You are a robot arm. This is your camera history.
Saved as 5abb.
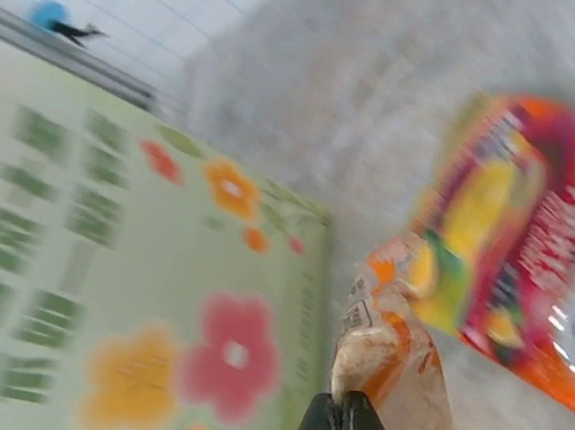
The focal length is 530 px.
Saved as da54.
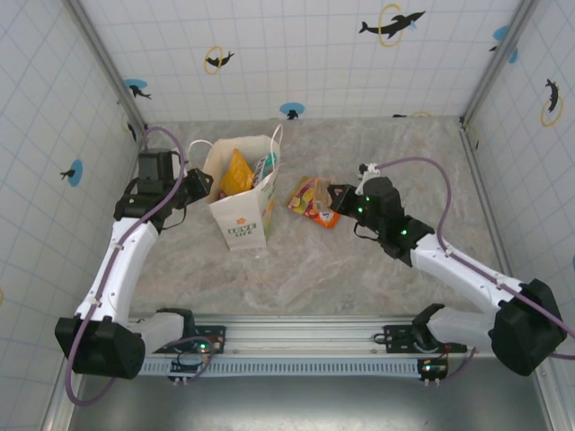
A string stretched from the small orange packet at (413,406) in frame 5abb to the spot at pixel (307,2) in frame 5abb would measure 49.7 cm.
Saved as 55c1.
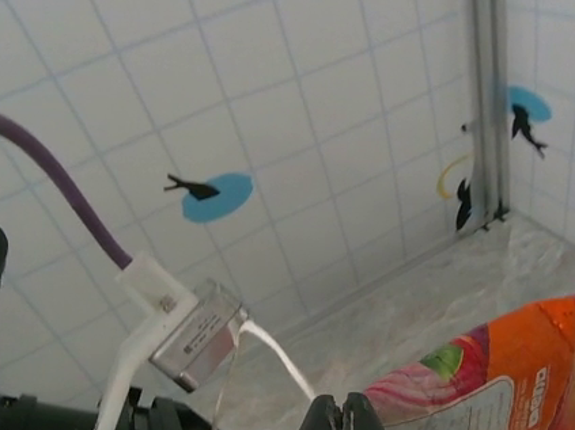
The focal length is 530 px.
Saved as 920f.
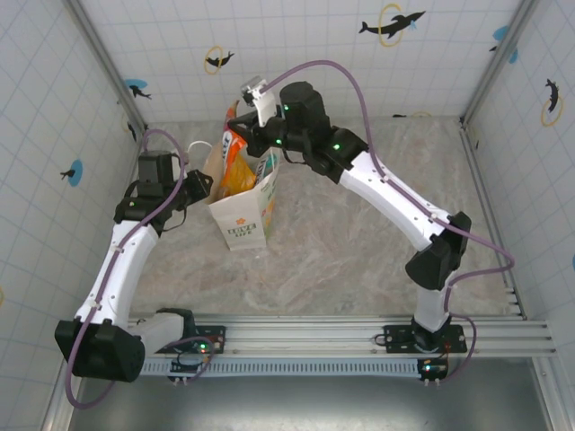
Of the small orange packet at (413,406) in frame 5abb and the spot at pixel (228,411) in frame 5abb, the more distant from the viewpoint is the spot at pixel (228,411) in frame 5abb.
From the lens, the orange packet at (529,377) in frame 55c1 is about 12.4 cm away.
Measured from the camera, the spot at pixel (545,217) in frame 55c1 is 70.6 cm away.
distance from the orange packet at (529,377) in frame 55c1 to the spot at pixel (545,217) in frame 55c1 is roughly 65.4 cm
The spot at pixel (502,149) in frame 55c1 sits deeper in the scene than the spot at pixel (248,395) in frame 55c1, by 10.6 cm.
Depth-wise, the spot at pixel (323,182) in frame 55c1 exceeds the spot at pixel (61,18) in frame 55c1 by 18.8 cm.
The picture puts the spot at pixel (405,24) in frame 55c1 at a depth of 60.0 cm.
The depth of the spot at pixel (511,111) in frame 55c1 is 67.9 cm.
